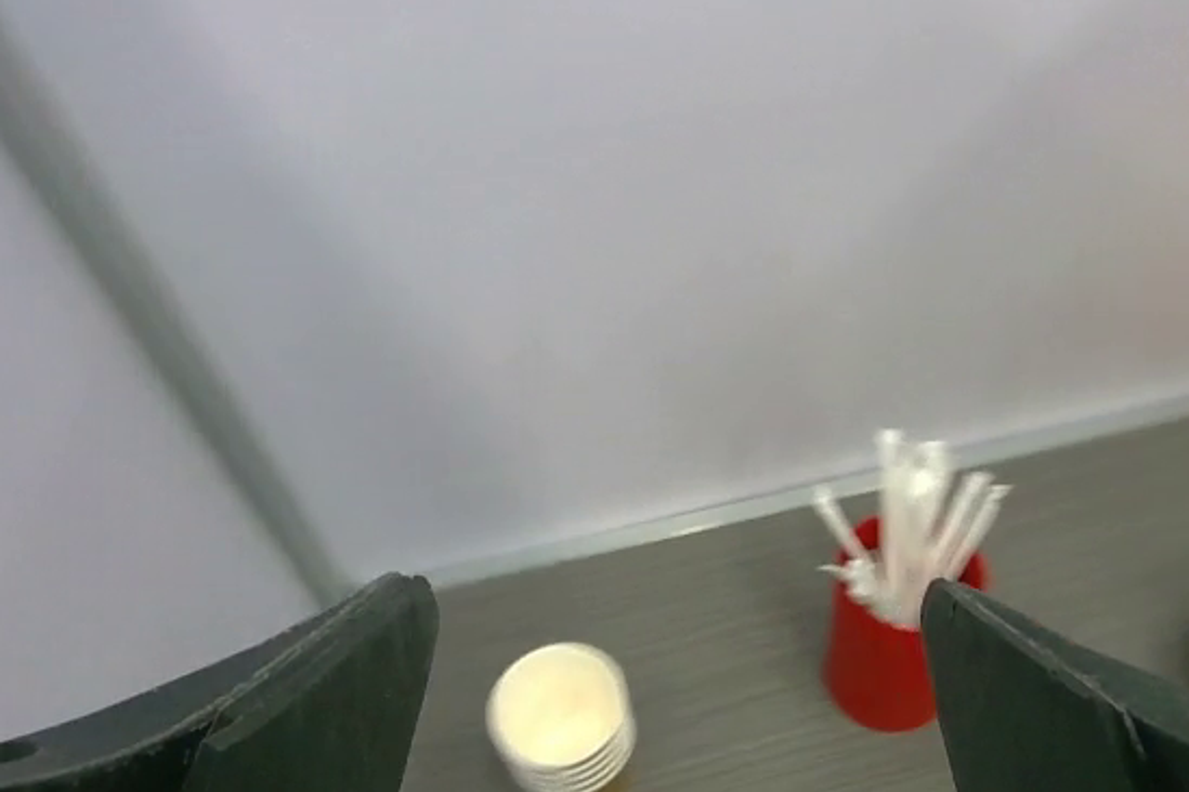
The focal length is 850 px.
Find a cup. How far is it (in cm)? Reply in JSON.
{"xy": [562, 723], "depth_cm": 56.0}
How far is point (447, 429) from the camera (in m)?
0.719
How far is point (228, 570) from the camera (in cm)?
62.2
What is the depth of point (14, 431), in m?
0.418
